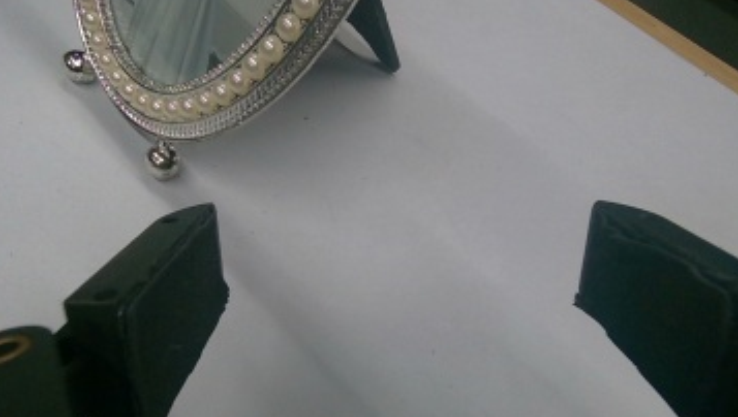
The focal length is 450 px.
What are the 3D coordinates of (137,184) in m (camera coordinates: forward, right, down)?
(0.155, -0.081, -0.008)

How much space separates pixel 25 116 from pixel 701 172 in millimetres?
338

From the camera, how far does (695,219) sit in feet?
0.787

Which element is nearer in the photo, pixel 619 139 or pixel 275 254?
pixel 275 254

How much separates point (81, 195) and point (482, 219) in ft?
0.500

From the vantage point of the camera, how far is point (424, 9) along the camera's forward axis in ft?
0.896

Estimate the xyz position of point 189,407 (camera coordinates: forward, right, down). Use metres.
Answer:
(0.125, -0.050, 0.055)

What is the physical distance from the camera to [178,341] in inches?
2.95

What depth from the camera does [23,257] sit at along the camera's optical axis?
13.2cm

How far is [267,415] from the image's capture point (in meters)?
0.130

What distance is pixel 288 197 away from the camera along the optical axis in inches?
6.74

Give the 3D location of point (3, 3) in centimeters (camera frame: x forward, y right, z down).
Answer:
(18.1, -15.2, -8.6)

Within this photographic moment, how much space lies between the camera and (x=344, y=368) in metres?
0.143

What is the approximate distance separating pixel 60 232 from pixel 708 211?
0.302m

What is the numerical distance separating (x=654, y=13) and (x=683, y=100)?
1550 mm

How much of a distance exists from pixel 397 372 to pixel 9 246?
12.6 cm

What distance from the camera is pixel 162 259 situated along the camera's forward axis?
0.073 meters

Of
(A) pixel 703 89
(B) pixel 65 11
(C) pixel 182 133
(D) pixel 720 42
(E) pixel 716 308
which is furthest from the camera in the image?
(D) pixel 720 42

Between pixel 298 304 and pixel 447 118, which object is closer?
pixel 298 304

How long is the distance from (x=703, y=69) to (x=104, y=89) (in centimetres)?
45.2

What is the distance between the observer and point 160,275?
0.070 metres

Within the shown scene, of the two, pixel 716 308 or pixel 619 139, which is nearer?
pixel 716 308

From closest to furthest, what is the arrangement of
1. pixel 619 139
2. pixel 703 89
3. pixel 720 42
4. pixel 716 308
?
pixel 716 308 → pixel 619 139 → pixel 703 89 → pixel 720 42
